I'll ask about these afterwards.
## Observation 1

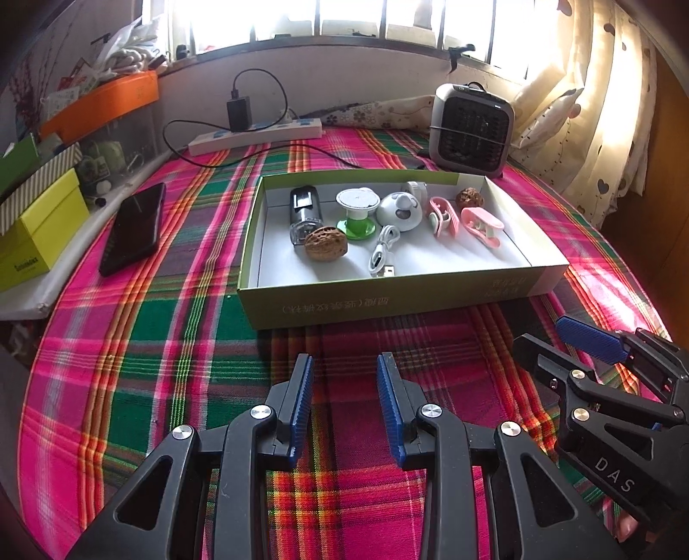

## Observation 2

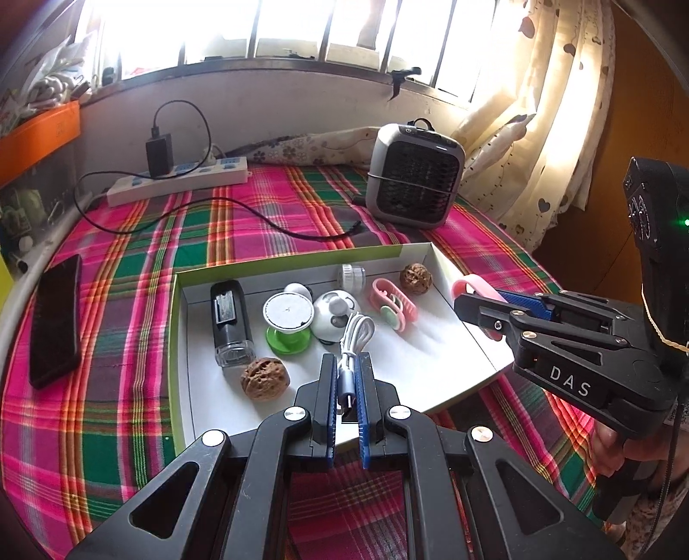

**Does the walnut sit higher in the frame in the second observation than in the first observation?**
No

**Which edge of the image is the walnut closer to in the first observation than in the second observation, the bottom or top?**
Top

